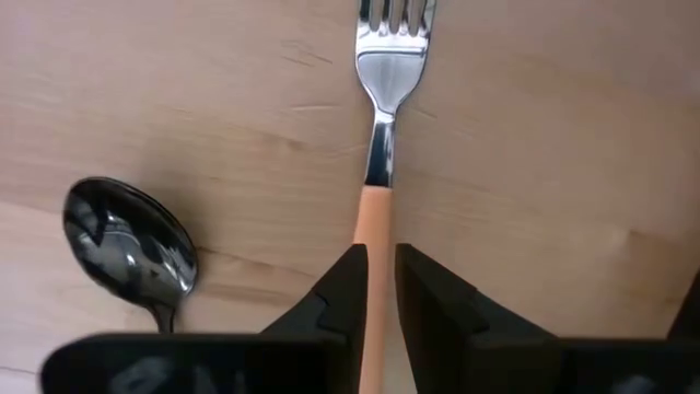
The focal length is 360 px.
dist the surface at <218, 138> to the surface at <368, 240>? Answer in inches. Tell me briefly. The distance separating the surface at <218, 138> and the surface at <368, 240> is roughly 2.4 inches.
Please report the distance between the lens and the surface at <479, 252>. Answer in inches. Tell me briefly. Looking through the camera, the surface at <479, 252> is about 4.9 inches away.
Along the viewing direction, how far away is the surface at <218, 138>? Answer in inches. Tell me briefly. The camera is separated from the surface at <218, 138> by 4.6 inches.
Tell me the distance from the viewpoint to the surface at <431, 235>. Answer in inches. Tell me briefly. The distance from the camera to the surface at <431, 235> is 4.9 inches.
How far does the camera sit from the surface at <630, 201>? Answer in inches. Tell me briefly. The surface at <630, 201> lies at roughly 4.8 inches from the camera.
